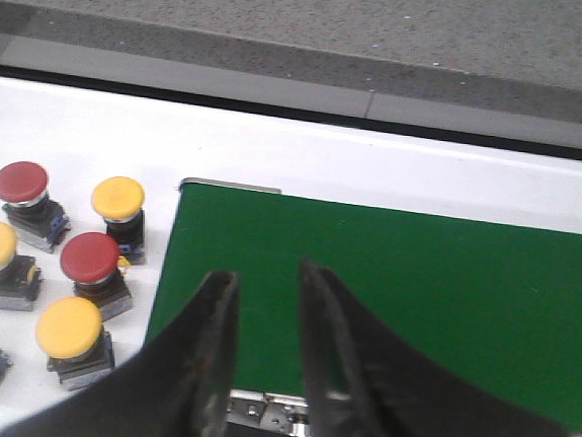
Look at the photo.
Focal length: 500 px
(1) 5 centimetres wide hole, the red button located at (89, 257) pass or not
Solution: Yes.
